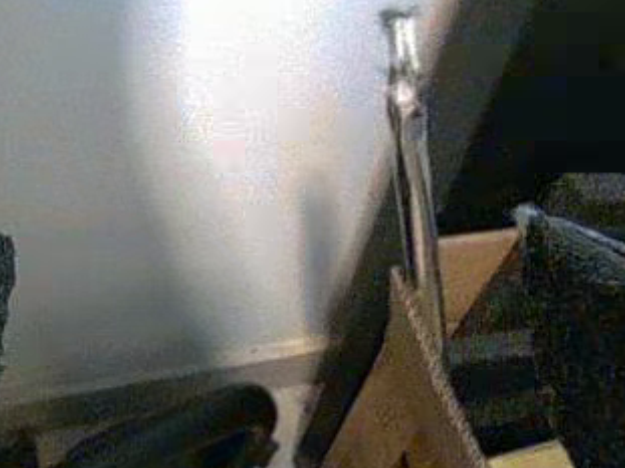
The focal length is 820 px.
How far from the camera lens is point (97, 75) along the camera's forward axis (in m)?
0.51

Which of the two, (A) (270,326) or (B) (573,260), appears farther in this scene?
(A) (270,326)

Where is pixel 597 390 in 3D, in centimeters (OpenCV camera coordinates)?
(2.9, 1.6, 9.2)

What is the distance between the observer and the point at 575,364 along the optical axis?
97mm

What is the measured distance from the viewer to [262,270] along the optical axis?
0.75m

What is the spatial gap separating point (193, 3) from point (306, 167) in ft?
0.62

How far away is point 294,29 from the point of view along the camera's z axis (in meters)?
0.53

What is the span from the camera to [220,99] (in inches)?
21.99

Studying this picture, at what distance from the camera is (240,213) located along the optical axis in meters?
0.68

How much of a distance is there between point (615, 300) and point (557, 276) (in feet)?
0.05

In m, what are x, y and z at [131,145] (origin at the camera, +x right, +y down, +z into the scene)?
(-0.129, -0.063, 0.571)

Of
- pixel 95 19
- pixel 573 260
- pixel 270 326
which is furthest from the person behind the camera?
pixel 270 326

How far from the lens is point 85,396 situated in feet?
2.64

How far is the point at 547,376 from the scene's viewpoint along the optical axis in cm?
10.5

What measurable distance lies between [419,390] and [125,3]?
0.940ft

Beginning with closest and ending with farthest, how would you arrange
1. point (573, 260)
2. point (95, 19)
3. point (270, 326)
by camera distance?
1. point (573, 260)
2. point (95, 19)
3. point (270, 326)

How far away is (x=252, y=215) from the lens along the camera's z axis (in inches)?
26.86

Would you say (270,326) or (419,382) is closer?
(419,382)

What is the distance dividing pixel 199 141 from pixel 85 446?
0.24 metres

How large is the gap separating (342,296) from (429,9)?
0.37 m

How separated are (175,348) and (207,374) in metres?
0.05

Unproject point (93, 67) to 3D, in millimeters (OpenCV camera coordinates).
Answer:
(-140, -106, 505)

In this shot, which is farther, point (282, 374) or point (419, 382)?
point (282, 374)
